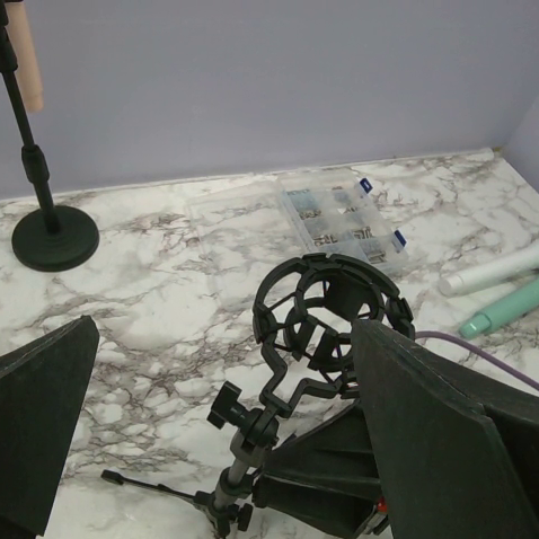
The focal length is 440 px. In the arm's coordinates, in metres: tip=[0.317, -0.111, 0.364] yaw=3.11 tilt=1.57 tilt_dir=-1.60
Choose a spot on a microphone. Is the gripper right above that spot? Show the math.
Microphone: pixel (18, 28)
Where the gripper would land: (184, 531)
Gap right in the image ≈ -0.198 m
Gap up in the image ≈ 0.360 m
Image right, in the arm's axes = (cos(yaw), sin(yaw)) = (cos(3.11), sin(3.11)) = (-1.000, 0.032)
Image up, in the arm's axes = (-sin(yaw), cos(yaw)) = (-0.032, -1.000)
Move = gap right * image right + gap up * image up = -0.198 * (-1.000, 0.032) + 0.360 * (-0.032, -1.000) = (0.186, -0.366) m
Target = tip + move = (0.317, -0.111) + (0.186, -0.366) = (0.503, -0.477) m
Length of the move = sqrt(0.186^2 + (-0.366)^2) = 0.411 m
Lined up (within 0.02 m)? 0.411 >= 0.02, so no
